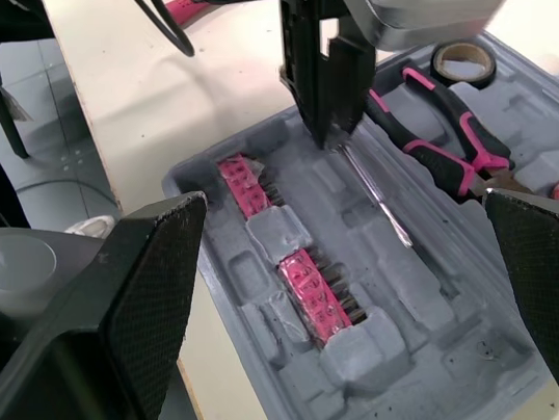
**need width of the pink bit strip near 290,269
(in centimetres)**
Maybe 1.7 centimetres.

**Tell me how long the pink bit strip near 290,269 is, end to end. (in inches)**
Looks like 1.7 inches.

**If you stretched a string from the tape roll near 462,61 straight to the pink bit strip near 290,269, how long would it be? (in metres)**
Roughly 0.196 metres.

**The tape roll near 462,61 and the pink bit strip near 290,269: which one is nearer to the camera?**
the pink bit strip

